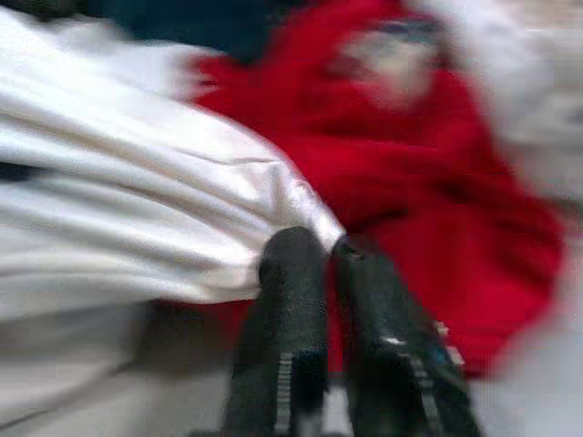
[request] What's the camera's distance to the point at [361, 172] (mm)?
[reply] 133 millimeters
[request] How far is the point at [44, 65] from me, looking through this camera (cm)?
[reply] 11.5 centimeters
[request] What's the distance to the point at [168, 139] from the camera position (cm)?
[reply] 11.0 centimeters
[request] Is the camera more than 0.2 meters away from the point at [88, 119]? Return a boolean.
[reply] false
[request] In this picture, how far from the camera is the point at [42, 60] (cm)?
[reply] 11.6 centimeters
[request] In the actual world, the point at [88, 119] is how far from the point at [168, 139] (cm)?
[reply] 2.2 centimeters
